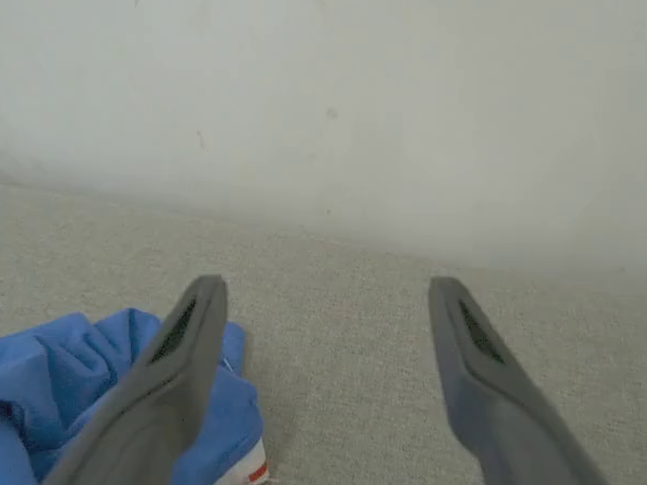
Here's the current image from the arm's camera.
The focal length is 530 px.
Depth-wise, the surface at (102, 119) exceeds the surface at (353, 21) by 13cm.
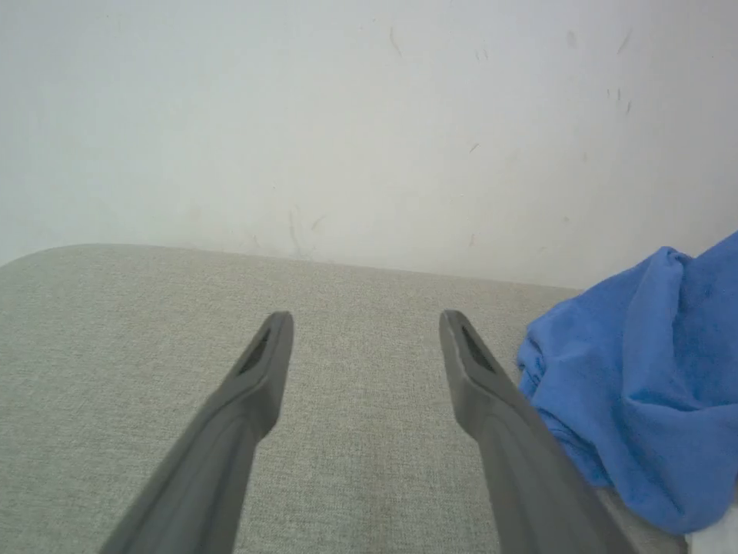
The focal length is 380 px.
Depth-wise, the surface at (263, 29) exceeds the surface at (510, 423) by 35cm.
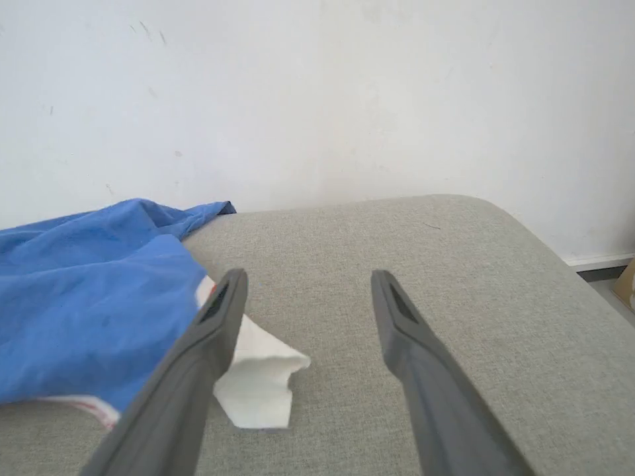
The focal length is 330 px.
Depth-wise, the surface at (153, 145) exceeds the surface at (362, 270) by 16cm.
